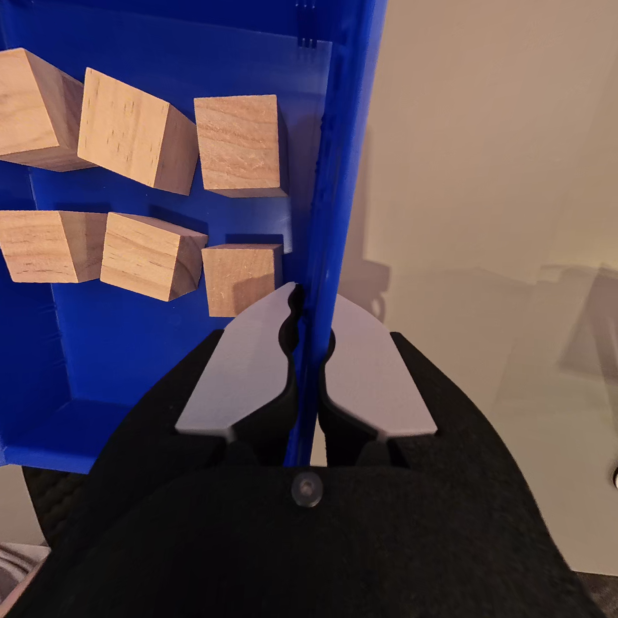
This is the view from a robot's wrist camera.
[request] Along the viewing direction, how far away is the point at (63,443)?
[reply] ~18.6 cm
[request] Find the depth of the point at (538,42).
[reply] ~13.9 cm
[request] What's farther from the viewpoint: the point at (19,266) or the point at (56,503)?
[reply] The point at (56,503)
